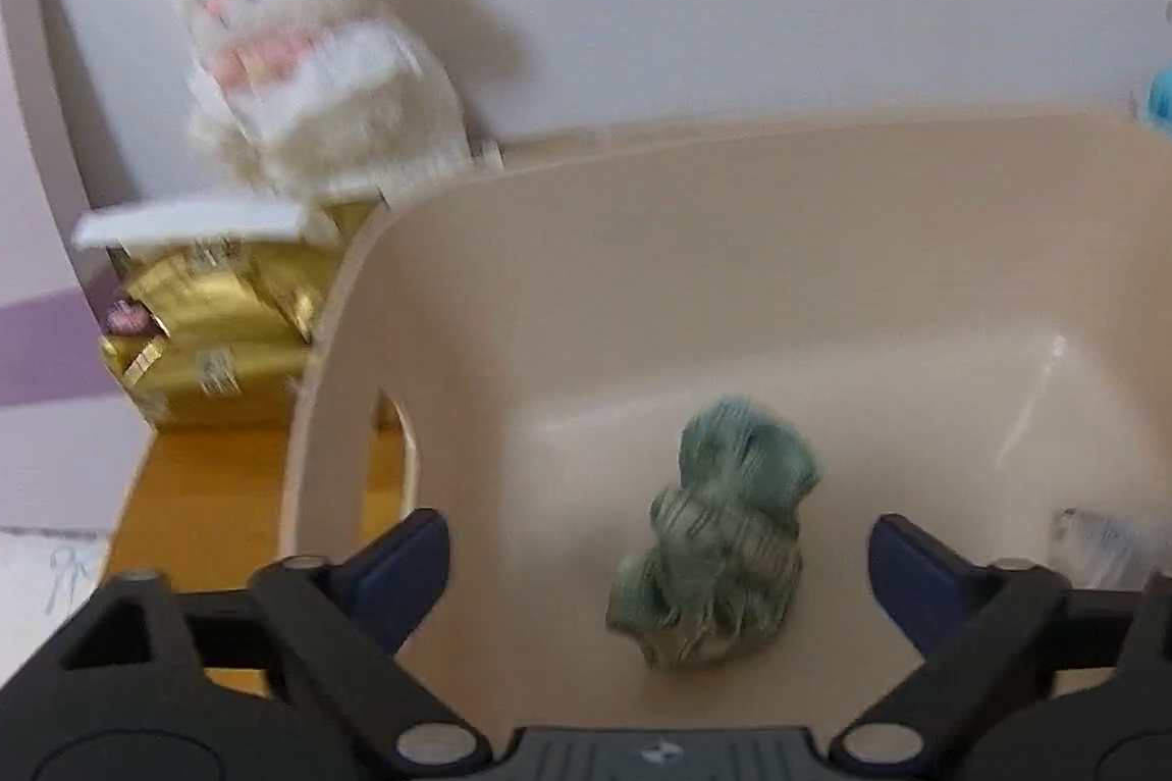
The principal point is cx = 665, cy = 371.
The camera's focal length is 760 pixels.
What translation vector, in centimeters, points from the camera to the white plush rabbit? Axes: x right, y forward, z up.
(-17.0, 32.5, 15.0)

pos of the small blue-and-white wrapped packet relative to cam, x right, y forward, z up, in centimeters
(15.6, 22.7, -7.1)

